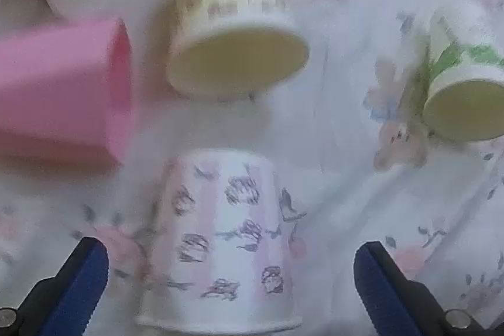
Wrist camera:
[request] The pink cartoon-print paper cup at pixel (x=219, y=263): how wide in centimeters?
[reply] 5.2 centimetres
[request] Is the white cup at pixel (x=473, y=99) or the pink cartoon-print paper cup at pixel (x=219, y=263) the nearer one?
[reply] the pink cartoon-print paper cup
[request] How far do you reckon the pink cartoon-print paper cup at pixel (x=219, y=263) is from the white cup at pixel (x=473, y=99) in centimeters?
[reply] 17.6 centimetres
